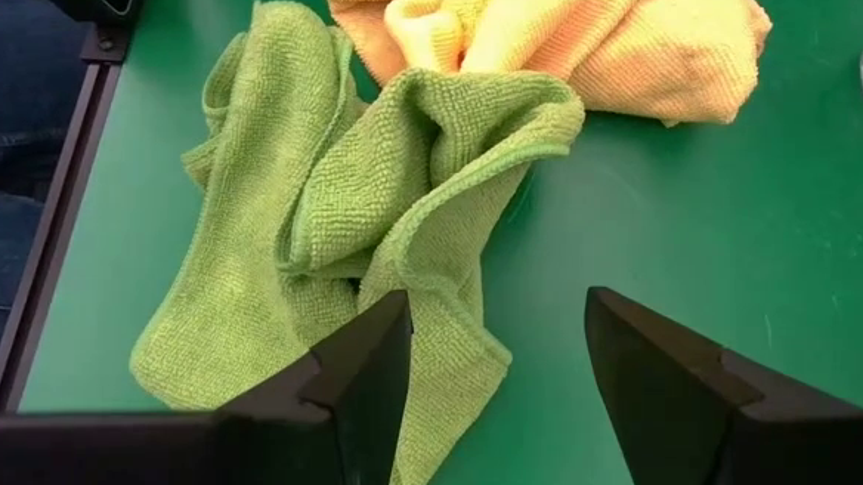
The approach depth from the fingertips to the green cloth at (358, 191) is about 5.8 cm.
To point right at the green cloth, I need to shift 4.1 cm to the left and 1.4 cm up.
From the hand's current position, the yellow towel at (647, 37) is to the right.
In the gripper frame, the vertical correction needed to align with the yellow towel is 6.3 cm up.
The fingertips would draw level with the yellow towel after a forward move of 11.5 cm.
